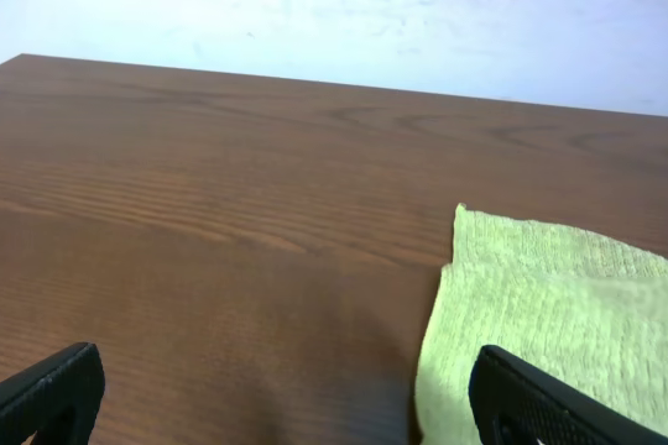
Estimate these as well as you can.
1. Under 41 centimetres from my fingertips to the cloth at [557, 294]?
Yes
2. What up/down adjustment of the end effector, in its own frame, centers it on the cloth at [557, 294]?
10.3 centimetres down
